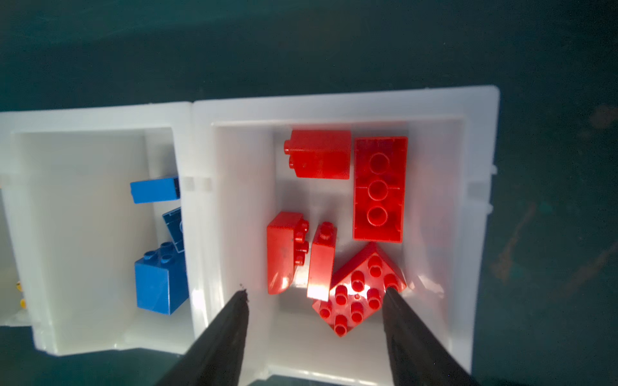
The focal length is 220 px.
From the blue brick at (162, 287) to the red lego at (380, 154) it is 19 centimetres.
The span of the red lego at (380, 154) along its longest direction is 6 centimetres.
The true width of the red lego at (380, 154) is 3 centimetres.
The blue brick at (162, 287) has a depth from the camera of 17 centimetres.
